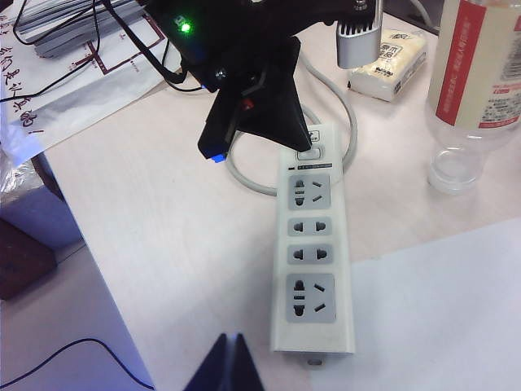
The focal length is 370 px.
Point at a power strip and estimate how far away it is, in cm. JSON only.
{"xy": [312, 309], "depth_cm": 25.7}
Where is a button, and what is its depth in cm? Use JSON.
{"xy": [313, 154], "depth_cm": 32.5}
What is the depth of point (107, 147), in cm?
45.0
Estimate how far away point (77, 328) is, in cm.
119.1
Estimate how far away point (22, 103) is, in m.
0.511
